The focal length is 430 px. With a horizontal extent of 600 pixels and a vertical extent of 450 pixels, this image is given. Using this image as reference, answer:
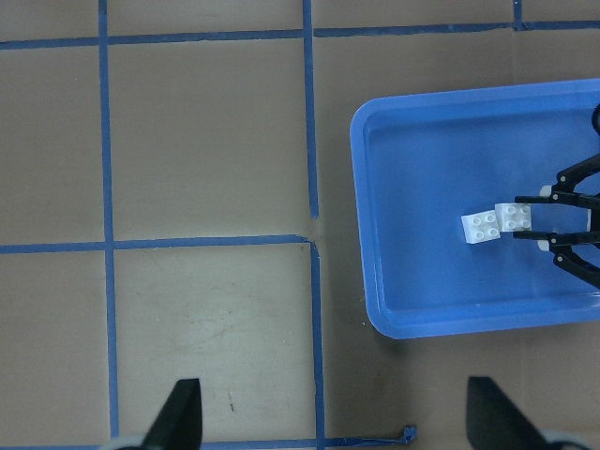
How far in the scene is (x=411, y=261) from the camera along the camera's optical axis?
1.665 feet

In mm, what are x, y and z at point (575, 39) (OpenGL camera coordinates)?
(321, 220, -508)

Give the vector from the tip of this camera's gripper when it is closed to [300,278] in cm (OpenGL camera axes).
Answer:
(-1.5, -0.4, -35.0)

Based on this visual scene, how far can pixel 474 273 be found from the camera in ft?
1.664

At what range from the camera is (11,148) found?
0.514 meters

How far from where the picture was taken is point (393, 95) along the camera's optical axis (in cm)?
51.1

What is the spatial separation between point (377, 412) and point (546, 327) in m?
0.221

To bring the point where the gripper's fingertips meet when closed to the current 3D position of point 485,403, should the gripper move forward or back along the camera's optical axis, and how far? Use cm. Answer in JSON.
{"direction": "back", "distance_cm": 3.0}

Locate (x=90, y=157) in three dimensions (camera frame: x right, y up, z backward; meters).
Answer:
(-0.250, 0.081, -0.513)

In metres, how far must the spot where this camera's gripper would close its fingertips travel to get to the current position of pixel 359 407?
0.385

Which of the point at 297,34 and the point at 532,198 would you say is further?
the point at 297,34

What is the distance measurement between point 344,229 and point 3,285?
40.9 cm

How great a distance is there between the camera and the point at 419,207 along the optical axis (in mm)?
508

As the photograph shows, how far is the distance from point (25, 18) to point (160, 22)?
162 mm

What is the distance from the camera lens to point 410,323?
486 mm

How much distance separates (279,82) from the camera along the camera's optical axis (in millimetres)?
512

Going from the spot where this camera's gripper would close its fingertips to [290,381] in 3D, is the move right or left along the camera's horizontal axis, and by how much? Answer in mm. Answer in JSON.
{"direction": "left", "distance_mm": 27}

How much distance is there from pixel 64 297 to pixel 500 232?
510 millimetres

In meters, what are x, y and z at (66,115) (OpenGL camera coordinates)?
(-0.280, 0.131, -0.514)

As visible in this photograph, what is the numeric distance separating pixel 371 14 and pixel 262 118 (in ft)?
0.582

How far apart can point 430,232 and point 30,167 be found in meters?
0.478

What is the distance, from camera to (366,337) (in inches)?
20.05

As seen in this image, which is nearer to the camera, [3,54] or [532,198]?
[532,198]

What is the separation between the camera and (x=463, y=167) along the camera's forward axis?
0.508m

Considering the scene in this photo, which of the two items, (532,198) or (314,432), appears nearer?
(532,198)
